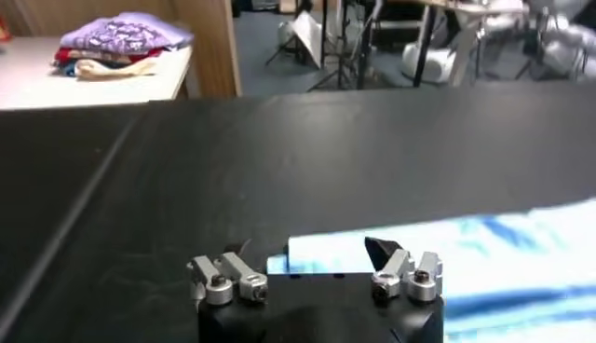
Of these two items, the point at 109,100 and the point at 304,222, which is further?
the point at 109,100

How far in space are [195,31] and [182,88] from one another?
0.20 meters

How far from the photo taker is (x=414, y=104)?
56.4 centimetres

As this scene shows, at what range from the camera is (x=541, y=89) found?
24.47 inches

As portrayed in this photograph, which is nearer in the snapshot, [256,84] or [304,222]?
[304,222]

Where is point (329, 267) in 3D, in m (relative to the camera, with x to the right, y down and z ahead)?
(0.028, 0.086, 0.276)

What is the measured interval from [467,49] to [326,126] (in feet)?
5.10

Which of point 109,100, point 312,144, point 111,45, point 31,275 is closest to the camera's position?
point 31,275

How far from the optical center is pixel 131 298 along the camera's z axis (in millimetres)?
255

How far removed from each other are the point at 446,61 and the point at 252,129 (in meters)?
2.62

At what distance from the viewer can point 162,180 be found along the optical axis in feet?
1.26

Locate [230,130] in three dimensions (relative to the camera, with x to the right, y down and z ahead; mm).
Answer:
(-108, -68, 486)

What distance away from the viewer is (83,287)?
26.2 cm

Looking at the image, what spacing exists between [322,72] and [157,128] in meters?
2.75

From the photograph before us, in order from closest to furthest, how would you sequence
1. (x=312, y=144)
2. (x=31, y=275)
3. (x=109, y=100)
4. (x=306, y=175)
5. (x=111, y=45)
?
(x=31, y=275) → (x=306, y=175) → (x=312, y=144) → (x=109, y=100) → (x=111, y=45)

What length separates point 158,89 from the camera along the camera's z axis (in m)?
0.63

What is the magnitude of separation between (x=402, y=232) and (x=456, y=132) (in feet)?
0.86

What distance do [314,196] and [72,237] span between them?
10.12 inches

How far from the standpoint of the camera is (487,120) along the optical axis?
20.30 inches

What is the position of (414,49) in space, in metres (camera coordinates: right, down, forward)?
(1.061, -1.117, 2.774)

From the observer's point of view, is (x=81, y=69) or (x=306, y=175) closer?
(x=306, y=175)

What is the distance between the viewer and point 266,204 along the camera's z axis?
0.35m

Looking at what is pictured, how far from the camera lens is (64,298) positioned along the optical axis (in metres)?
0.25
